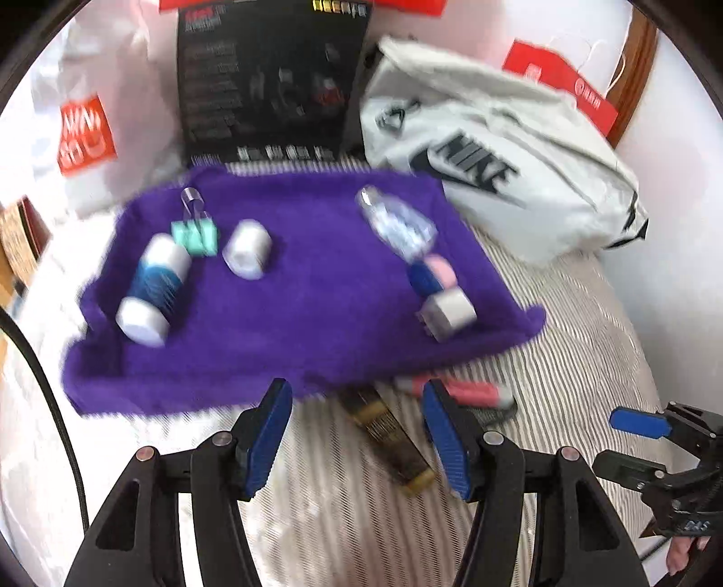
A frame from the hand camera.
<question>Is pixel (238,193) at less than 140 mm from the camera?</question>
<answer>No.</answer>
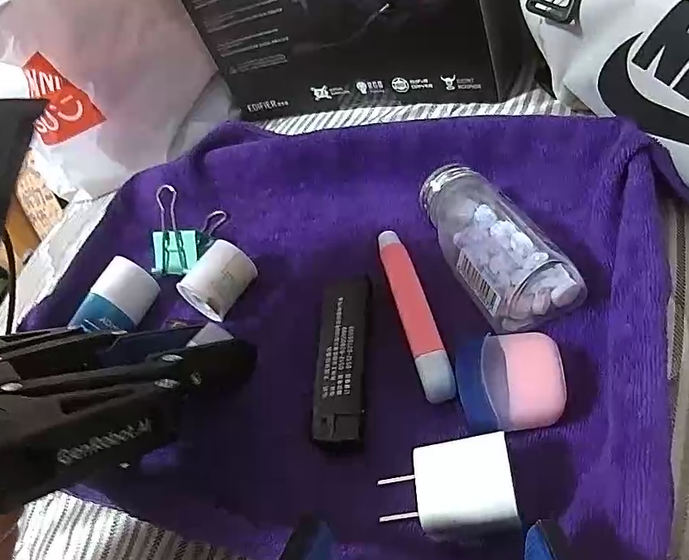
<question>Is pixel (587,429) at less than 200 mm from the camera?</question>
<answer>Yes.</answer>
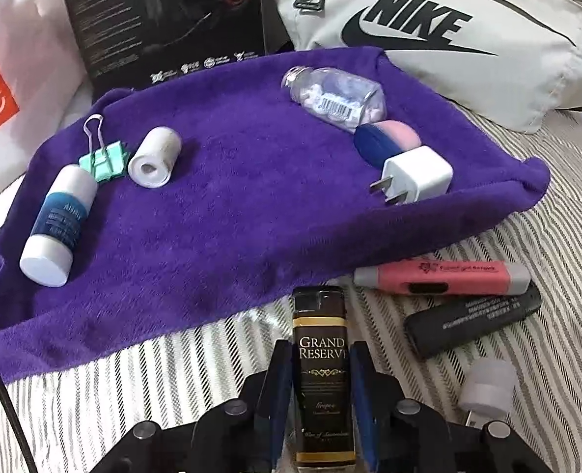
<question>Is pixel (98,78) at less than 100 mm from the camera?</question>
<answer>No.</answer>
